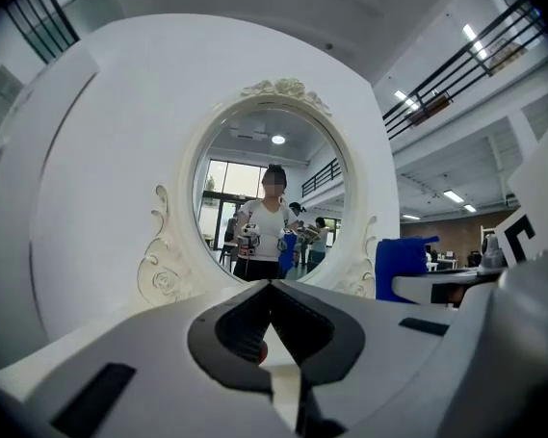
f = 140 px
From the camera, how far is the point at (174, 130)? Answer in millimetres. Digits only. 301
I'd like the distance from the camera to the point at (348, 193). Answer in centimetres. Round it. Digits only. 42
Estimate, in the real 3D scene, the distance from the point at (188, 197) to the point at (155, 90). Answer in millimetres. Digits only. 424
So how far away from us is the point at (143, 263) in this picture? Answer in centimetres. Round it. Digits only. 27
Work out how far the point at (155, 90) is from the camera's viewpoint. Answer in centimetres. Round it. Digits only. 29
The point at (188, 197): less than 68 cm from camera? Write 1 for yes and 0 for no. 1
